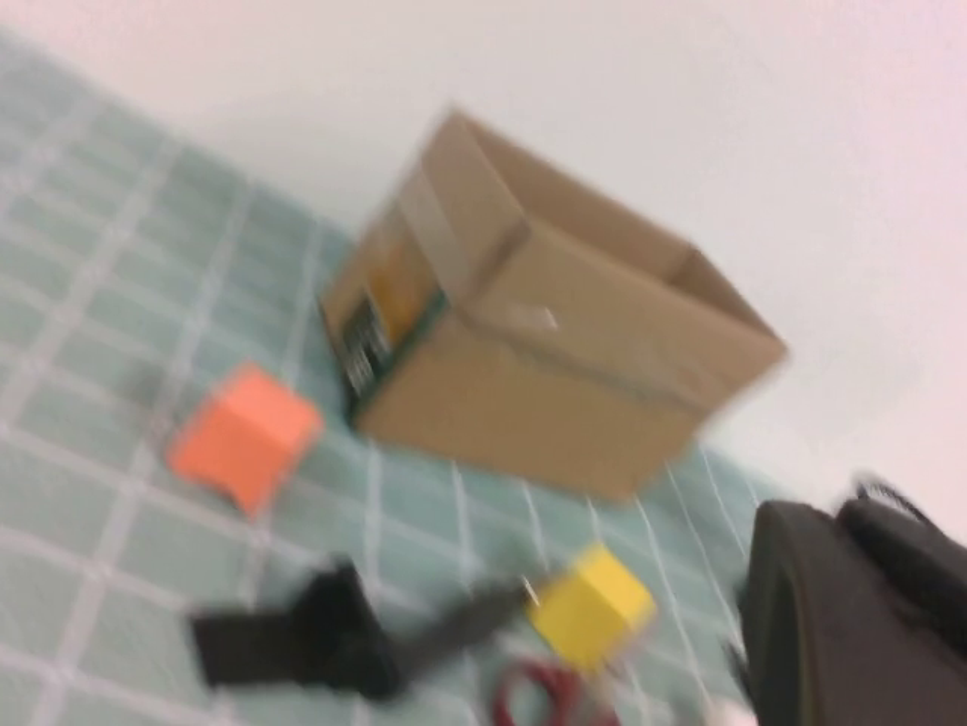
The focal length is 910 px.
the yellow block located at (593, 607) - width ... 4.9cm
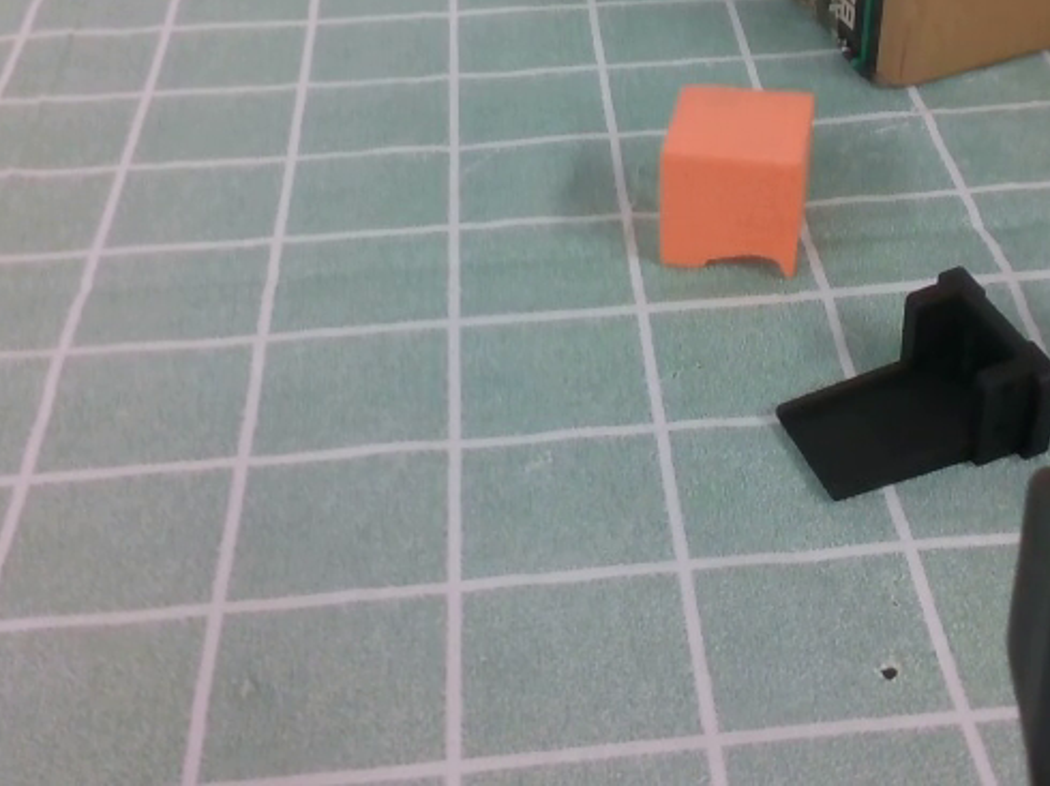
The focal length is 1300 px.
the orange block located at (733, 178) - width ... 3.7cm
